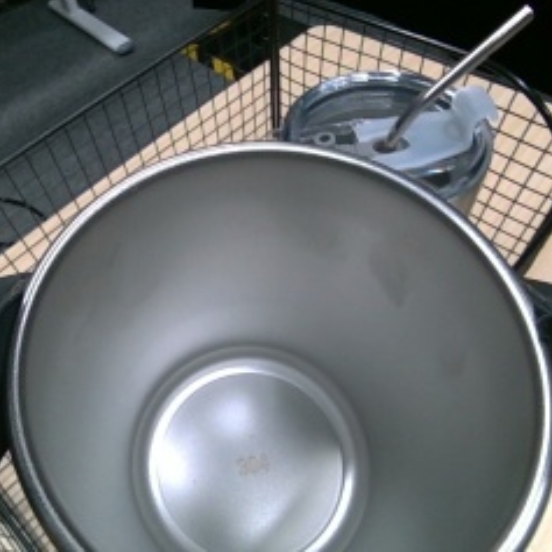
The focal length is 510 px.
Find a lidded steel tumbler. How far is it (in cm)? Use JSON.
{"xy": [415, 138], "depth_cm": 21.4}
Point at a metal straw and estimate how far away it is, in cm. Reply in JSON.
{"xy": [464, 68], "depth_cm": 19.2}
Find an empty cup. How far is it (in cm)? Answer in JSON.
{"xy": [278, 366], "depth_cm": 12.2}
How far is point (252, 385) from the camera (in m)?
0.121
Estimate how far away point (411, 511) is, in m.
0.094
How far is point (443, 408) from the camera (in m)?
0.094
